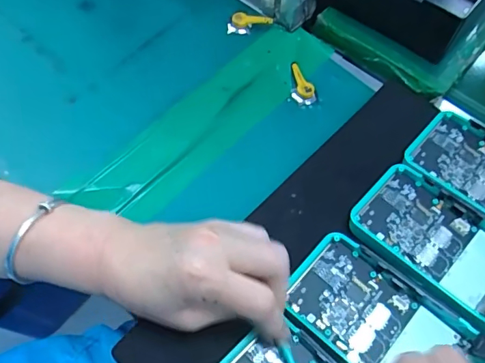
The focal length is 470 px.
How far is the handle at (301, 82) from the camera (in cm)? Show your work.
Opposite edges: (290, 65), (314, 97)
True size ≈ 3.8 cm
Size in pixels = √((314 - 290)² + (97 - 65)²) = 40 px
Distance from the camera = focal length × true size / size in pixels = 470 × 3.8 / 40 = 44.6 cm
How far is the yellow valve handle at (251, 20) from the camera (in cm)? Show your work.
Opposite edges: (230, 20), (273, 20)
True size ≈ 4.5 cm
Size in pixels = 273 - 230 = 43 px
Distance from the camera = focal length × true size / size in pixels = 470 × 4.5 / 43 = 49.2 cm
